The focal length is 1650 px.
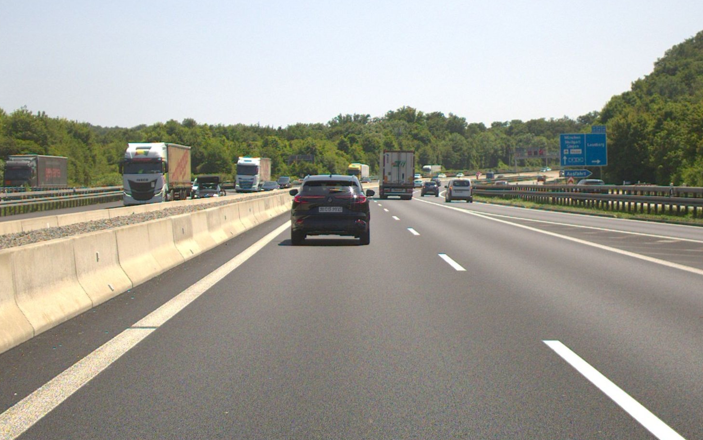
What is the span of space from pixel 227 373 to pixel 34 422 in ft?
8.53

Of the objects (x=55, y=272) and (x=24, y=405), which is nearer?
(x=24, y=405)

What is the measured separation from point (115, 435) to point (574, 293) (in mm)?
12382

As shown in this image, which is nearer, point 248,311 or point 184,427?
point 184,427

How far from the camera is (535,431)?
32.4ft

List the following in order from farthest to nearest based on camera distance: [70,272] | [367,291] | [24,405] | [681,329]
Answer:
1. [367,291]
2. [70,272]
3. [681,329]
4. [24,405]

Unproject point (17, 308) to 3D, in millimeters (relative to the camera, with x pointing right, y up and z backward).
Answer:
(-3018, -790, -14904)

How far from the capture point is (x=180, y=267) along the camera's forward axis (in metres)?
26.4

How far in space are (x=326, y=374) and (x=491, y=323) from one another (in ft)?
15.5

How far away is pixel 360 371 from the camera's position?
42.0ft

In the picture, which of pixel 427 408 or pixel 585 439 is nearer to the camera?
pixel 585 439

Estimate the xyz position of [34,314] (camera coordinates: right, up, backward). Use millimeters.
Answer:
(-2947, -873, -15331)

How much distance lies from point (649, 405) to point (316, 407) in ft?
7.23

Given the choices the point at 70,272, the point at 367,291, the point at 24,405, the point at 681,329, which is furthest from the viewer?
the point at 367,291

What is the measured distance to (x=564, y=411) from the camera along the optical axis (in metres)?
10.9

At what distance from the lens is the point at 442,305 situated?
63.2 ft

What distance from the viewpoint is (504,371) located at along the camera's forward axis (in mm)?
12827

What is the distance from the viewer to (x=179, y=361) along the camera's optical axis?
13339 millimetres

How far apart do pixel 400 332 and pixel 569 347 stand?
6.77ft

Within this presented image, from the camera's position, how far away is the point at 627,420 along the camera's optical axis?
10.3 meters

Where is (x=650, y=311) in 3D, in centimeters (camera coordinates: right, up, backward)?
(334, -102, -1842)

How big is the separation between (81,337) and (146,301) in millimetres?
4491

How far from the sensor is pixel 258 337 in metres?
15.4
